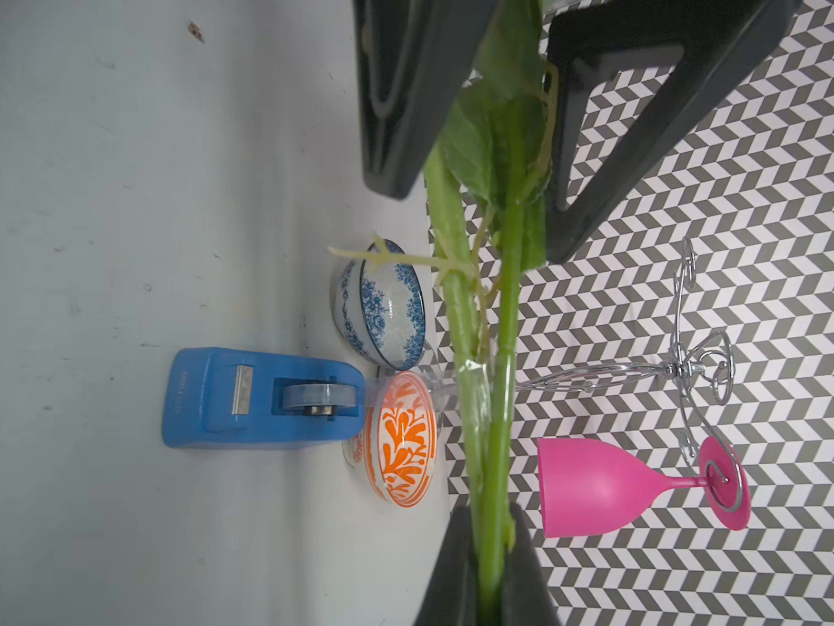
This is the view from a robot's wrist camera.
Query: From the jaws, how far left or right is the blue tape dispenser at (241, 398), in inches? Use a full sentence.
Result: The lateral shift required before the jaws line up with the blue tape dispenser at (241, 398) is 5.3 inches to the left.
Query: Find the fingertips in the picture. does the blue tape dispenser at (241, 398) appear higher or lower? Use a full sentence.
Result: The blue tape dispenser at (241, 398) is higher in the picture.
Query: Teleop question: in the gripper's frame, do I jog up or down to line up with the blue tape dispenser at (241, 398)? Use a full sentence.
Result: For pointing at the blue tape dispenser at (241, 398), the required vertical shift in the end effector's frame is down.
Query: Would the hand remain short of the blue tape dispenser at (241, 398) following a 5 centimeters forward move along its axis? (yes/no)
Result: yes
